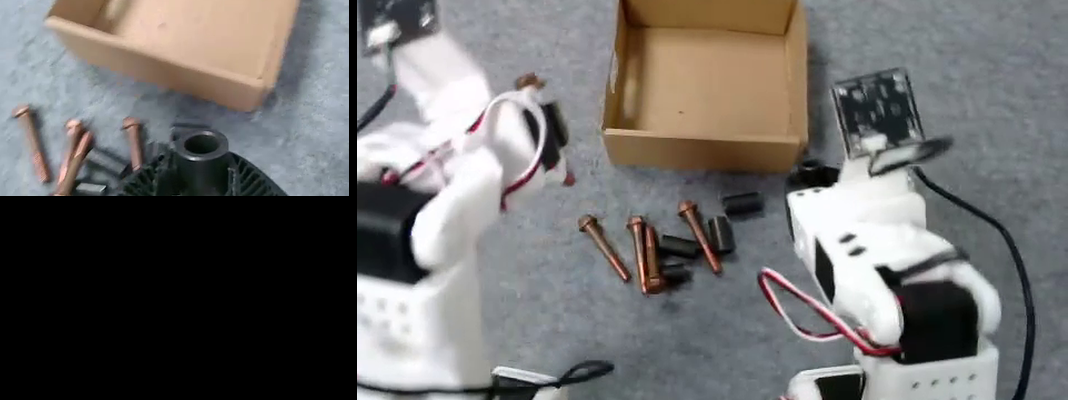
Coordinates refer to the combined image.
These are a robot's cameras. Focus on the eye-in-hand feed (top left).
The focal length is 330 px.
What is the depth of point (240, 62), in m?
0.336
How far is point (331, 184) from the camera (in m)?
0.302
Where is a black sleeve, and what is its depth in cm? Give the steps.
Location: (202, 178)
Edges: (179, 177), (228, 175)
Span in the image = sqrt((228 - 179)**2 + (177 - 175)**2) = 49 px
Real span ~ 1.9 cm
Distance = focal length * real span / span in the image = 330 * 1.9 / 49 = 12.8 cm
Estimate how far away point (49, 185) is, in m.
0.296
